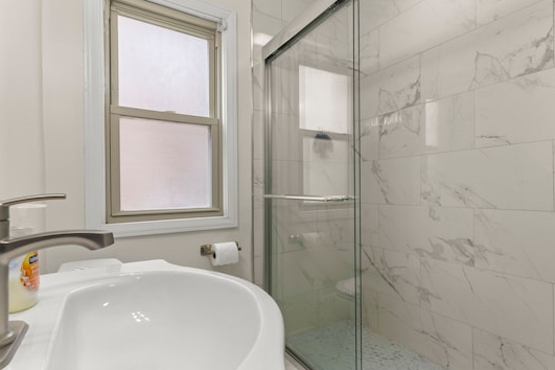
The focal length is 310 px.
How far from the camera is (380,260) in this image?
179cm

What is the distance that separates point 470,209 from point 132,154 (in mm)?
1511

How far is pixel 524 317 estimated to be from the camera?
1.21 m

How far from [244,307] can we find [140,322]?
0.87 feet

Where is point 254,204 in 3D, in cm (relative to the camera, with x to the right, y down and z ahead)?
(-11, 10, 156)

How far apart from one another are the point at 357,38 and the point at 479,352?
1.43 meters

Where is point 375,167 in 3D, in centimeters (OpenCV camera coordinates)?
(58, -10, 182)

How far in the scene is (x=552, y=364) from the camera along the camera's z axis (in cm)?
112

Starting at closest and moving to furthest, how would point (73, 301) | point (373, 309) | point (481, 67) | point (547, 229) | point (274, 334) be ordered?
1. point (274, 334)
2. point (73, 301)
3. point (547, 229)
4. point (481, 67)
5. point (373, 309)

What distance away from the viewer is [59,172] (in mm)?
1101

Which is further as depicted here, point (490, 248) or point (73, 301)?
point (490, 248)

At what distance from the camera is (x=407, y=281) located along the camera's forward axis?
65.4 inches

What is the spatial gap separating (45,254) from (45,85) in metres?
0.57

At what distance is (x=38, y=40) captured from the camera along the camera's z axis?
106 cm

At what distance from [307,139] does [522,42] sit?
36.7 inches

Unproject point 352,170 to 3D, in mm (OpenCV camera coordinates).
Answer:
(277, -51, 1136)

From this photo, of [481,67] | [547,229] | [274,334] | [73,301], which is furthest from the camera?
[481,67]

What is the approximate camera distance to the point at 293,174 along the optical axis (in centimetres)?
143

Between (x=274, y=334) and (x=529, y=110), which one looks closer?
(x=274, y=334)

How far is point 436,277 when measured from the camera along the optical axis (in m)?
1.52

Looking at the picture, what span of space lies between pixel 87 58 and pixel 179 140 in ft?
1.48

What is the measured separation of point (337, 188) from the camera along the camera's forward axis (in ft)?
3.92
